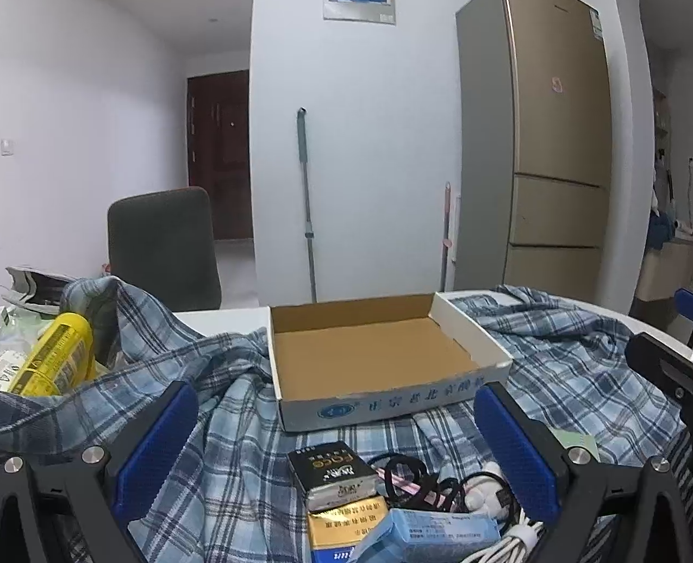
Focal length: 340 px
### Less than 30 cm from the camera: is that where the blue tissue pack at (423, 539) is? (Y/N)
Y

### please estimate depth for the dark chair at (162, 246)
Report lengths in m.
Maybe 0.928 m.

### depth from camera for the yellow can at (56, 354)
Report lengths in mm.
Roughly 179 mm.

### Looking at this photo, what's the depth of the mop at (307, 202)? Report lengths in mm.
Roughly 1419 mm.

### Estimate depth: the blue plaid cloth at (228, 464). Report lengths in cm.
Maybe 23.0 cm.

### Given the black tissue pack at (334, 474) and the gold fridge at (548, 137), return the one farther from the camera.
The gold fridge.

